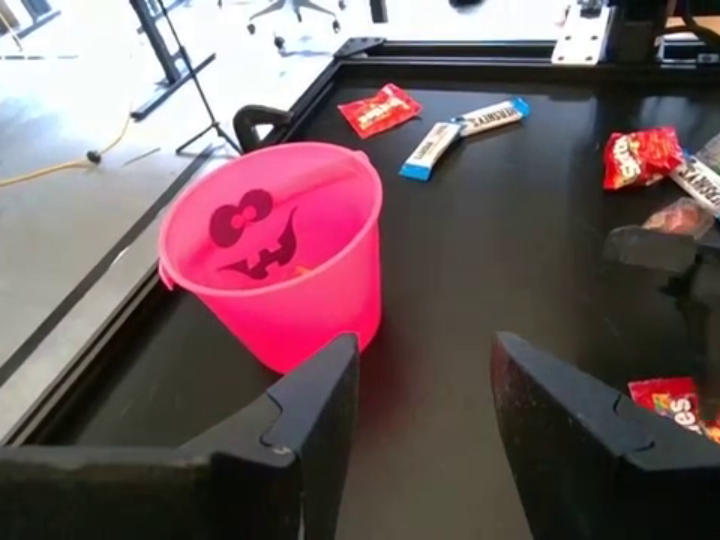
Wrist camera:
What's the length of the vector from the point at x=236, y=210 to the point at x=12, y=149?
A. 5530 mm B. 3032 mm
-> B. 3032 mm
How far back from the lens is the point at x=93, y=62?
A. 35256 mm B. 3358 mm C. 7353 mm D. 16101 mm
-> B. 3358 mm
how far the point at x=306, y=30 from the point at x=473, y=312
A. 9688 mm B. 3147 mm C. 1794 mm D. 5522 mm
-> B. 3147 mm
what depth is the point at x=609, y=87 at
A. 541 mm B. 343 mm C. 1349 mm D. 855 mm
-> A. 541 mm
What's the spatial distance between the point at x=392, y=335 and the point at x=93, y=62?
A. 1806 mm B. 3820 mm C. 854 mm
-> B. 3820 mm
